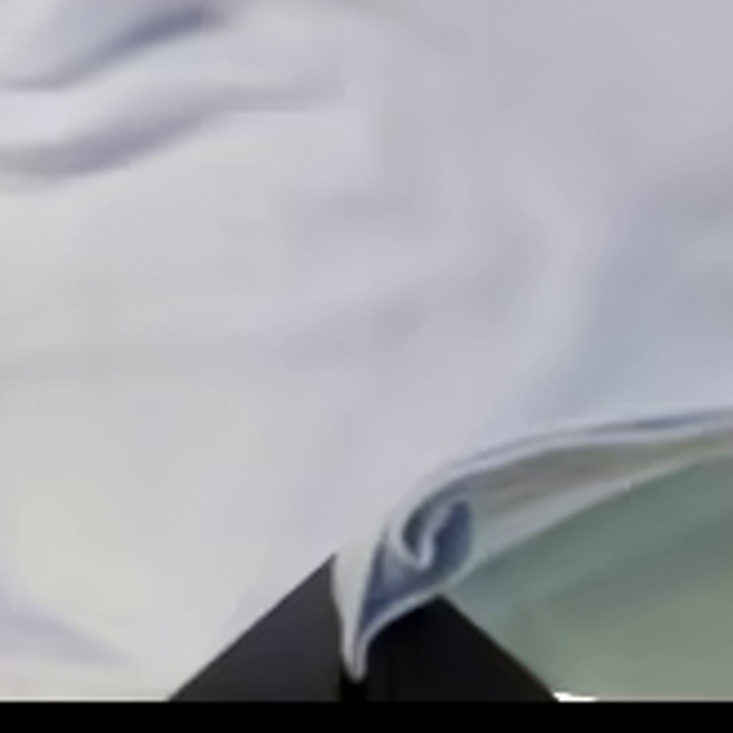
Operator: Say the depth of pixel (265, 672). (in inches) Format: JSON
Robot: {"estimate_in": 5.4}
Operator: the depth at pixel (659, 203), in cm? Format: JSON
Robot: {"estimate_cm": 21.3}
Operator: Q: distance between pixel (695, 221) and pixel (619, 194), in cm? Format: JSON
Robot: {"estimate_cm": 1.7}
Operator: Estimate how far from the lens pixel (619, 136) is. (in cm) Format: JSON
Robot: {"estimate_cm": 21.3}
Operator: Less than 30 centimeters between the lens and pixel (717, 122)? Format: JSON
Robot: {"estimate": true}
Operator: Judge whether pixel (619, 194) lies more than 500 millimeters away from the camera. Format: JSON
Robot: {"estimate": false}
